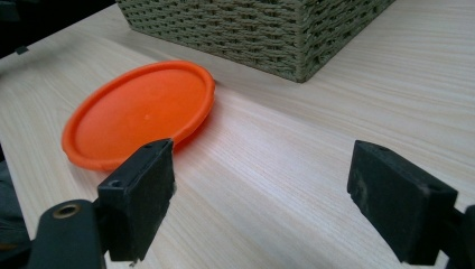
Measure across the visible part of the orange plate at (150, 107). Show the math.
Real size ≈ 14.8 cm
Edge pixels: (62, 144), (213, 82)
Size in pixels = √((213 − 62)² + (144 − 82)²) = 163 px
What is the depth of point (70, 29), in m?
0.55
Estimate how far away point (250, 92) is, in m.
0.24
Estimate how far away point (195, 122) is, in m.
0.20
